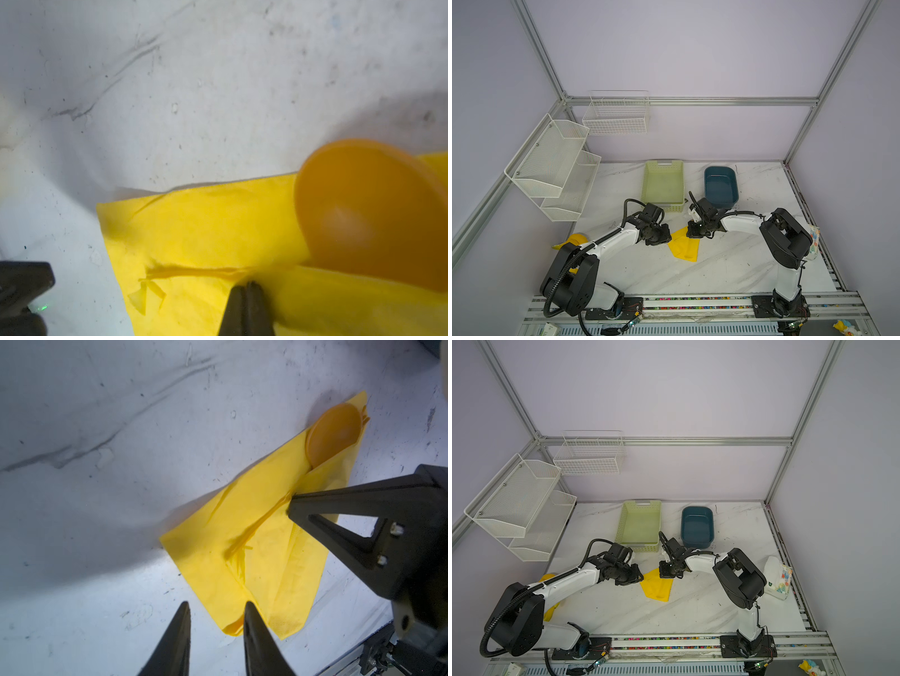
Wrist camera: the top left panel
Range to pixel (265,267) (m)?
roughly 0.087 m
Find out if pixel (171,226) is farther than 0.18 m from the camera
nope
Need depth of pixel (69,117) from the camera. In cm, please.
roughly 16.0 cm
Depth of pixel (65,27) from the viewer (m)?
roughly 0.142 m
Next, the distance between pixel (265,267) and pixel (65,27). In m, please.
roughly 0.166 m
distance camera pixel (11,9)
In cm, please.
roughly 18.1 cm
